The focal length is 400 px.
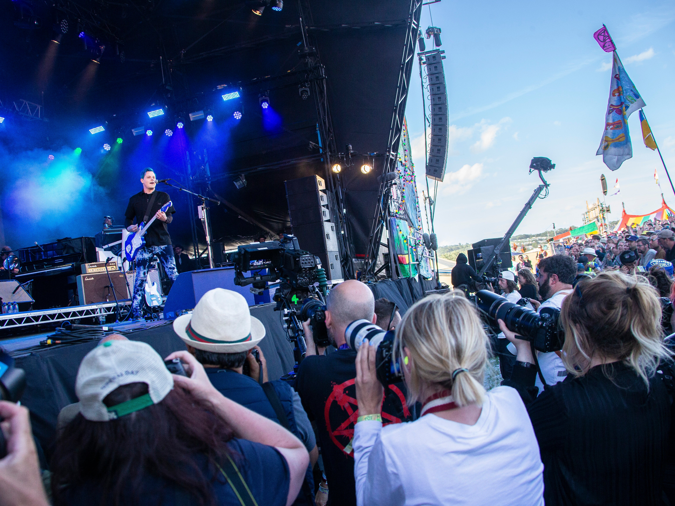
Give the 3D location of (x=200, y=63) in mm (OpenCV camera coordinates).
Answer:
(-3046, -4222, 9050)

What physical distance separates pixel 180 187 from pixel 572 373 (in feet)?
21.3

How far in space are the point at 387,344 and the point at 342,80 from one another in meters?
8.39

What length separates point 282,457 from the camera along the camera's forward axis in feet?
3.45

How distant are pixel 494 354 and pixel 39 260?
7374mm

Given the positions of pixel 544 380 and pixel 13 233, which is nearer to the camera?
pixel 544 380

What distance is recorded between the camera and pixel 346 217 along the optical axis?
28.5ft

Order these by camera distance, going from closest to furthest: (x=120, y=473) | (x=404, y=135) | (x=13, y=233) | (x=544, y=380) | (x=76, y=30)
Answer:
1. (x=120, y=473)
2. (x=544, y=380)
3. (x=76, y=30)
4. (x=13, y=233)
5. (x=404, y=135)

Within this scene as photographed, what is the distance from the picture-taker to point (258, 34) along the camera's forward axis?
8624mm

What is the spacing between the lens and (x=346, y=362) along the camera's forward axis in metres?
1.55

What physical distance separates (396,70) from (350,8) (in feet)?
4.86

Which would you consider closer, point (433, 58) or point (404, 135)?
point (433, 58)

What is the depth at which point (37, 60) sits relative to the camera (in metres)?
8.78

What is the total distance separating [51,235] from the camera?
32.8 feet

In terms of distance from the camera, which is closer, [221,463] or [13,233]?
[221,463]

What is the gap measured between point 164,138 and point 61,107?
8.45 feet

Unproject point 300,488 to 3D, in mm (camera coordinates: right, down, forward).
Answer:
(-101, 639, 1100)

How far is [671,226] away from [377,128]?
7107 mm

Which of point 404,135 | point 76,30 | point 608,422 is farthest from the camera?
point 404,135

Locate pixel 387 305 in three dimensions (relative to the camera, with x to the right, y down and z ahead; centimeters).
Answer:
(33, 34, 265)

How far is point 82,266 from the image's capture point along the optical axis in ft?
18.8

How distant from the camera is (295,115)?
899cm

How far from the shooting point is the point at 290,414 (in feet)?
4.62
